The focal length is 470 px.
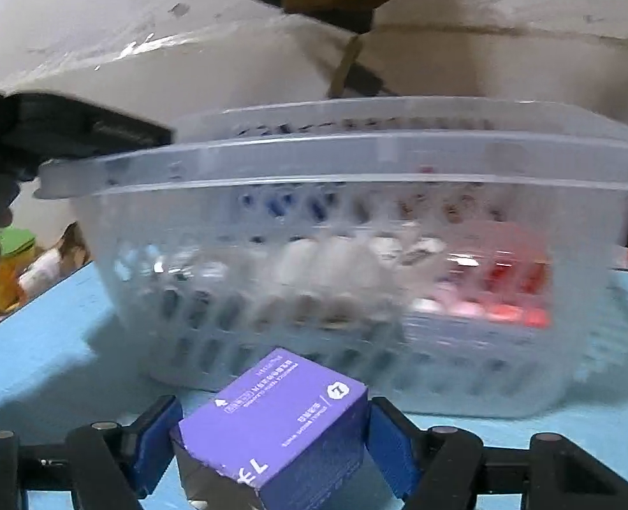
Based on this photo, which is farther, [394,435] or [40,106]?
[40,106]

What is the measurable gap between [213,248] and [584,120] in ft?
0.709

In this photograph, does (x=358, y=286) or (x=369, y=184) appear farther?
(x=358, y=286)

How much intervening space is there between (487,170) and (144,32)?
3.007ft

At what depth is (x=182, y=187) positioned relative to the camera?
0.571 feet

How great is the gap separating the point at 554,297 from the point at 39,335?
12.79 inches

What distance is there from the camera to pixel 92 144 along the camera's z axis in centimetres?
18.3

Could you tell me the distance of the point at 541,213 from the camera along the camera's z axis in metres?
0.147

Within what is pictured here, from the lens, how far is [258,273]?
0.646 feet

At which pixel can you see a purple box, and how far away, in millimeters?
[280,435], 109 millimeters

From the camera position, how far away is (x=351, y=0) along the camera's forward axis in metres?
0.670

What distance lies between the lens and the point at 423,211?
0.160 m

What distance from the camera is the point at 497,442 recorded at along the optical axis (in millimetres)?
187

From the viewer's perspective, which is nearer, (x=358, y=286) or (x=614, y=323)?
(x=358, y=286)

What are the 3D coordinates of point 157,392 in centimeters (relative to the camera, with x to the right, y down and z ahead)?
(-8.4, 7.3, 23.9)

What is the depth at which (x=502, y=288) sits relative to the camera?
16.8 cm

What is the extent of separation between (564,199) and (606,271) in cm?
3.8

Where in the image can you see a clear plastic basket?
(344, 155)

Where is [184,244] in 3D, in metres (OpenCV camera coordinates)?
(-0.055, -0.005, 0.198)
